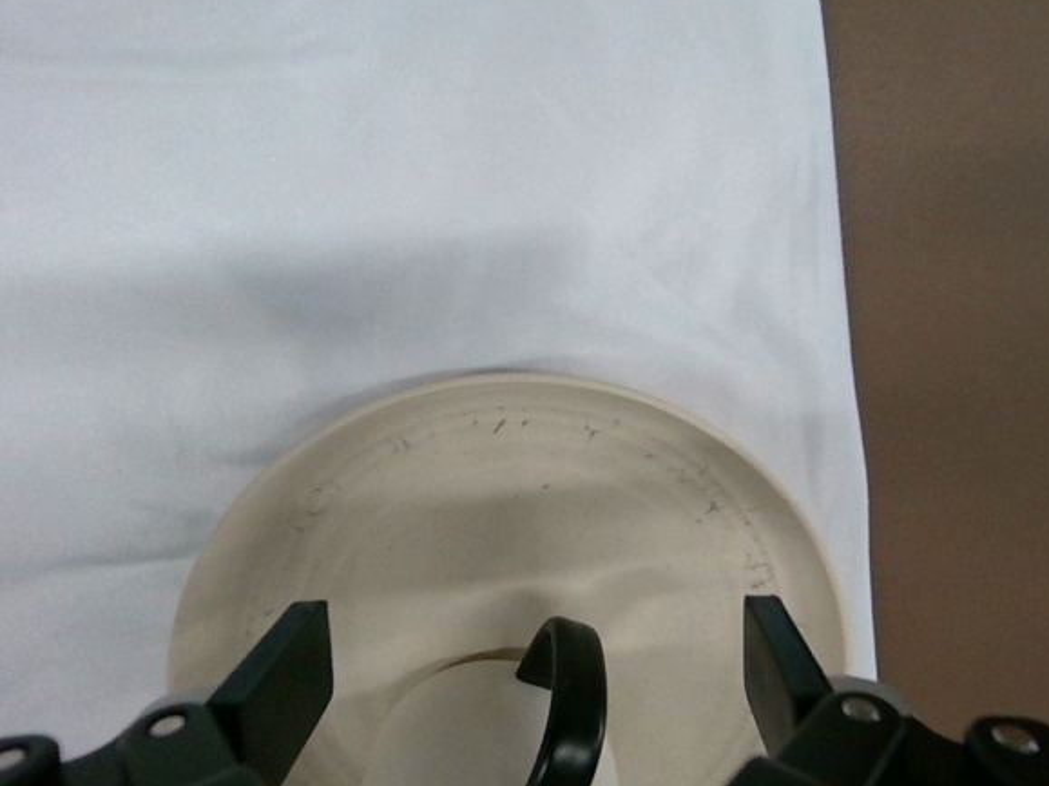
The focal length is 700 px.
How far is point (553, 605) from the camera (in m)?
0.256
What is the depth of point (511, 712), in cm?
24.5
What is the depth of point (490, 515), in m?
0.247
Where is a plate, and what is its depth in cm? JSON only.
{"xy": [464, 511], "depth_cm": 24.6}
